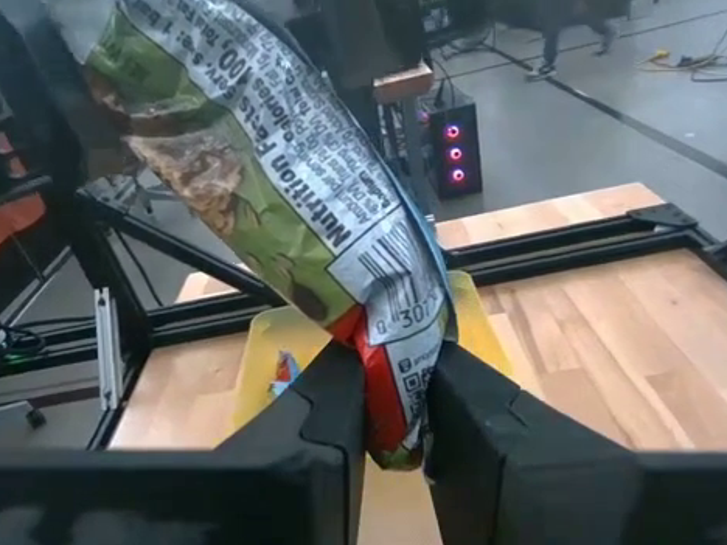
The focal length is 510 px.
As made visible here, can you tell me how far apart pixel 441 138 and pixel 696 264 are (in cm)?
206.8

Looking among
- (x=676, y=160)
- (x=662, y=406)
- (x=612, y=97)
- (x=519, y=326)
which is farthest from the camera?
(x=612, y=97)

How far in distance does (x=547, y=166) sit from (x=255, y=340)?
265.1cm

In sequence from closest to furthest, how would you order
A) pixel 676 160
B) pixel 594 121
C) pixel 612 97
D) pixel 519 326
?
pixel 519 326
pixel 676 160
pixel 594 121
pixel 612 97

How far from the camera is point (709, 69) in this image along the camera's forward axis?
3.56m

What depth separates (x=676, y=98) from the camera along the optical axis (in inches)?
128.22

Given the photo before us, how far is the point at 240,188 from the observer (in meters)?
0.09

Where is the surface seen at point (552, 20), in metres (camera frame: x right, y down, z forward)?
(1.785, -2.384, 4.769)

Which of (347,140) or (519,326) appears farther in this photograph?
(519,326)

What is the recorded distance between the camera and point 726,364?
0.48 metres

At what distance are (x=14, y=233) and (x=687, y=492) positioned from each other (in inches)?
125.20

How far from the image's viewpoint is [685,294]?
0.56m

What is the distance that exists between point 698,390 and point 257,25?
1.679 ft

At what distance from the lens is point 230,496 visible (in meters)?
0.03

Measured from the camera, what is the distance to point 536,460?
0.06 m

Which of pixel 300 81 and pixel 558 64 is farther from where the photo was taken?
pixel 558 64

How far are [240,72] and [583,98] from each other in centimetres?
406.8

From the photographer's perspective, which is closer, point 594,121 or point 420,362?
point 420,362

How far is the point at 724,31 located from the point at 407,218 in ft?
16.78

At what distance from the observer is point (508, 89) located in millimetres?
4125

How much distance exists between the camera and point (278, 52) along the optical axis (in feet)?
0.29

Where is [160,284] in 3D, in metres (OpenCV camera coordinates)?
(-0.297, 0.018, 0.724)

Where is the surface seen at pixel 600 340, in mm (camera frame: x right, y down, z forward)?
(247, 71, 532)
